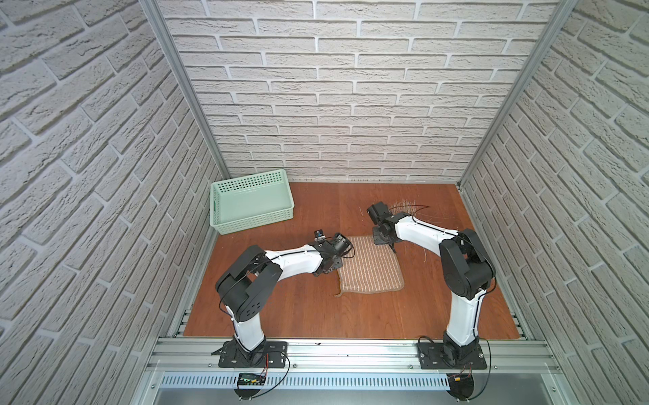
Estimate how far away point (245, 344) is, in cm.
60.8
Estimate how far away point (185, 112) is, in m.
0.91
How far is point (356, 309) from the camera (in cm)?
84.9
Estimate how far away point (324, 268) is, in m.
0.69
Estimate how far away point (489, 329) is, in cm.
81.0
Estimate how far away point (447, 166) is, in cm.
120.1
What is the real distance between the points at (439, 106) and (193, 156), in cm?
99.1
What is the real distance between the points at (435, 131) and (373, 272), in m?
0.66
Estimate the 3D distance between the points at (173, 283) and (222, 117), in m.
0.66
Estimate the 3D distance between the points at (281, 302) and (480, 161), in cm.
105.3
